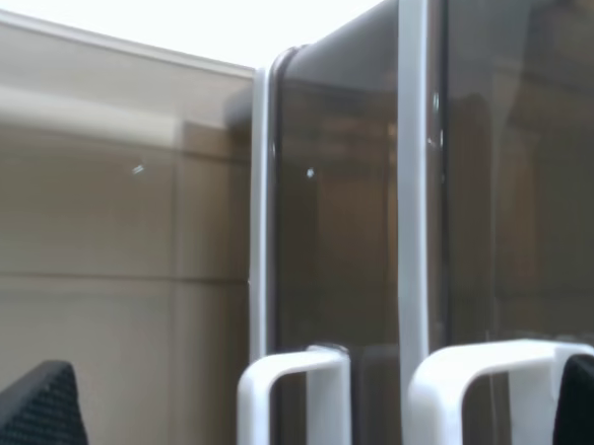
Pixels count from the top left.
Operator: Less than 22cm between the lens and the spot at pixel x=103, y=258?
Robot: no
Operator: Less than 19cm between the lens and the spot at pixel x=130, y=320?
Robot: no
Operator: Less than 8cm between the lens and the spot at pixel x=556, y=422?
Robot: no
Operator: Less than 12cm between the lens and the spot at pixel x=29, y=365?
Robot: no
